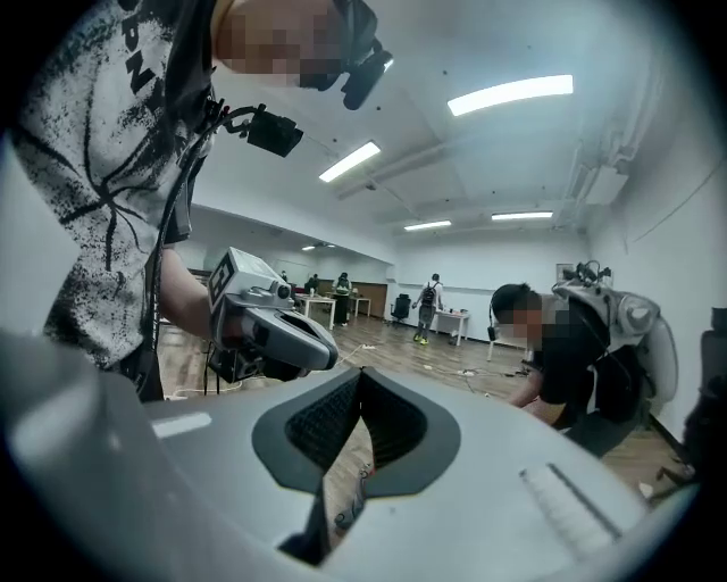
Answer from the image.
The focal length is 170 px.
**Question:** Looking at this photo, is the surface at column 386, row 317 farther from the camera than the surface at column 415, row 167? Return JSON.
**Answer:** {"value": true}

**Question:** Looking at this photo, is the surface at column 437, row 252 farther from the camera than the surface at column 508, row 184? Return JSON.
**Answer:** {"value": true}

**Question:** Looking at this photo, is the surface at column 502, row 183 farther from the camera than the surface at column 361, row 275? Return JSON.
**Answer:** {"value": false}

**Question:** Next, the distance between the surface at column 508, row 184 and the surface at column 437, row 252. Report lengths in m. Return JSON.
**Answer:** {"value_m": 2.95}

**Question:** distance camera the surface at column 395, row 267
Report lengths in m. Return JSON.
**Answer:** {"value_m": 6.24}

